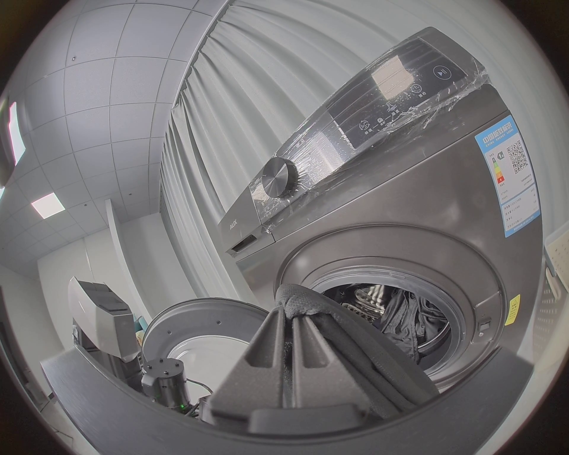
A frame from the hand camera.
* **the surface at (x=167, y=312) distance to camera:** 0.279 meters
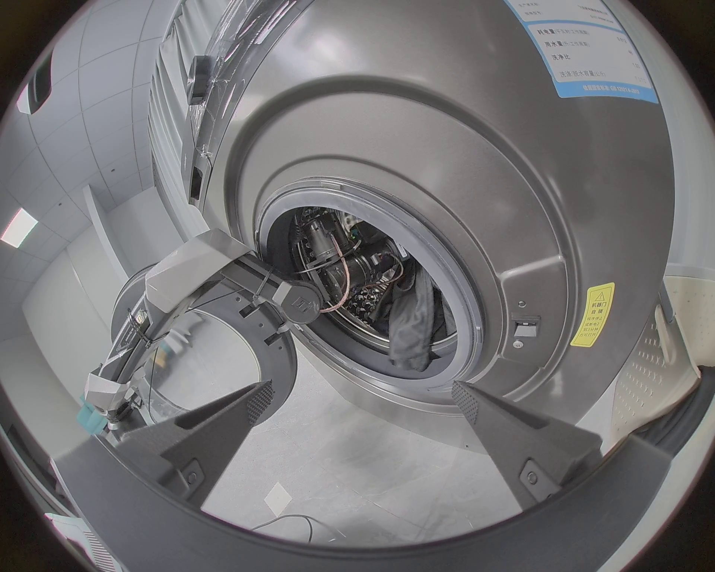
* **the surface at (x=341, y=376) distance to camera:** 0.432 meters
